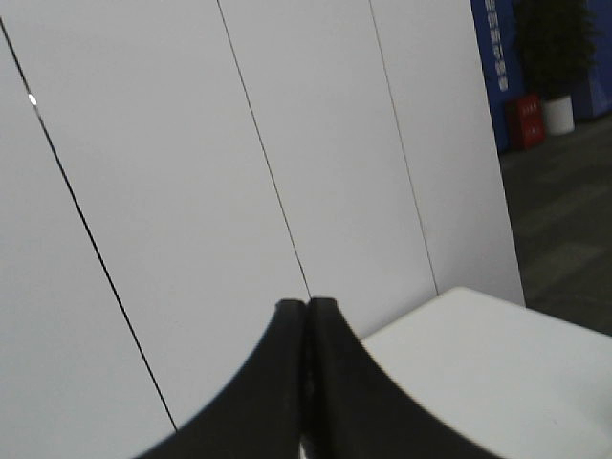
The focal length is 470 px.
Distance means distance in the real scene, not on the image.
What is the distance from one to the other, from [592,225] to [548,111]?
6.062 feet

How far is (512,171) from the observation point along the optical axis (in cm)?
445.8

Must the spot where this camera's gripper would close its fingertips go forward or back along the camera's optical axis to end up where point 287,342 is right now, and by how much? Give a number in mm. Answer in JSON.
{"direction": "back", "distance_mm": 28}

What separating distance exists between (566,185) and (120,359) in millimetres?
3800

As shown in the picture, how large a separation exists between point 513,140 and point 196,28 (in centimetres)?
419.0

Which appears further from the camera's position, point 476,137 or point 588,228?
point 588,228

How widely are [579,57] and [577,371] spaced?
4.290 m

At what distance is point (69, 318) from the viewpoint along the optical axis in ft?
2.893

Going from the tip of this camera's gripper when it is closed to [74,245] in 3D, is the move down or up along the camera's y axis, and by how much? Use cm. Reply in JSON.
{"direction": "down", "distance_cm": 3.5}

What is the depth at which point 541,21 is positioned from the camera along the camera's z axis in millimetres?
4243

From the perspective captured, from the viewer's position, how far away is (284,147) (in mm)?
1068

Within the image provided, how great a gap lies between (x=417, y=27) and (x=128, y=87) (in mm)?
746

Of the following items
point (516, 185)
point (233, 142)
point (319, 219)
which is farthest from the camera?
point (516, 185)

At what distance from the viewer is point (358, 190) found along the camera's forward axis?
46.73 inches

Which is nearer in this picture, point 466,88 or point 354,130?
point 354,130

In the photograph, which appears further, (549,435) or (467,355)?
(467,355)

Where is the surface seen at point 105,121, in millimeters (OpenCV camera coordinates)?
(-368, -161, 879)

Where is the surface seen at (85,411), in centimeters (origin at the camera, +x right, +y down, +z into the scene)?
(-42.0, 39.0, 91.5)

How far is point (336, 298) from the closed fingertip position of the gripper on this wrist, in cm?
109.9

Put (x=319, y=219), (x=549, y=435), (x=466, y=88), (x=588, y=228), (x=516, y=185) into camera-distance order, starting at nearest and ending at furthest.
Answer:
(x=549, y=435), (x=319, y=219), (x=466, y=88), (x=588, y=228), (x=516, y=185)

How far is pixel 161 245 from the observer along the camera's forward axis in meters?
0.951

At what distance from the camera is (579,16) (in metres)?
4.254

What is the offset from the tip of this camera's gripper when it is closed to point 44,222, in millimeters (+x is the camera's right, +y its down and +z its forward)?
(-461, -8, 724)

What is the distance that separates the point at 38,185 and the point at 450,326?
971 millimetres

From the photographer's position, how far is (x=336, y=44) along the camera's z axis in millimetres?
1114

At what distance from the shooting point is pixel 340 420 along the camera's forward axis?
6.8 cm

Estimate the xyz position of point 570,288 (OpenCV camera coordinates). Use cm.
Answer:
(139.2, 41.6, 249.3)
